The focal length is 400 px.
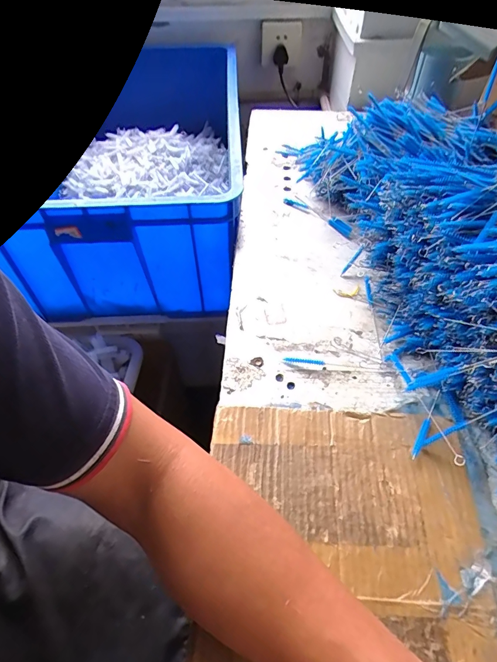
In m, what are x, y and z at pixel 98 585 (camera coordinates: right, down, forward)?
(-0.140, 0.237, 0.375)

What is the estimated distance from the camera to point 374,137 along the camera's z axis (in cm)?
53.3

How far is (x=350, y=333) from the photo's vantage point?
1.503 ft

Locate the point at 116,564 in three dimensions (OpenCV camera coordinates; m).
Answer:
(-0.126, 0.222, 0.383)

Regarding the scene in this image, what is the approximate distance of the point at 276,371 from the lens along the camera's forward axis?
426 mm

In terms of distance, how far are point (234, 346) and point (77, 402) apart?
0.713 ft

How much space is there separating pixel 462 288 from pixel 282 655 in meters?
0.298

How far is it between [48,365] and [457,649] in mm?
334

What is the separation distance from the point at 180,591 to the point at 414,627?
0.554ft

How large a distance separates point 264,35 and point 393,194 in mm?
787

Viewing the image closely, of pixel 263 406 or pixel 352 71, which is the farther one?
pixel 352 71

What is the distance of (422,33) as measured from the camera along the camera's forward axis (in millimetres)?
577

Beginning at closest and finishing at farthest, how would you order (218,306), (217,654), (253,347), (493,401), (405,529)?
(217,654) → (405,529) → (493,401) → (253,347) → (218,306)

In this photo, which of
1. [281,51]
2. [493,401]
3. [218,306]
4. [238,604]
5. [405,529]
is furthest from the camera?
[281,51]

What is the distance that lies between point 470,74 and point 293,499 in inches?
24.78

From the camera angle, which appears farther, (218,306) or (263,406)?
(218,306)

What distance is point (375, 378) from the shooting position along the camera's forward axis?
0.421m

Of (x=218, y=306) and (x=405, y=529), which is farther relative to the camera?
(x=218, y=306)

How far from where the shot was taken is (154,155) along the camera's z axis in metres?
0.897

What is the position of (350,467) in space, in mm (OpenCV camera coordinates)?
(91, 121, 358)

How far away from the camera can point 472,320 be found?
13.84 inches

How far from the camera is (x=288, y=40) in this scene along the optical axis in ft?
3.194

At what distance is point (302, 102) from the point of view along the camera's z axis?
3.352 feet
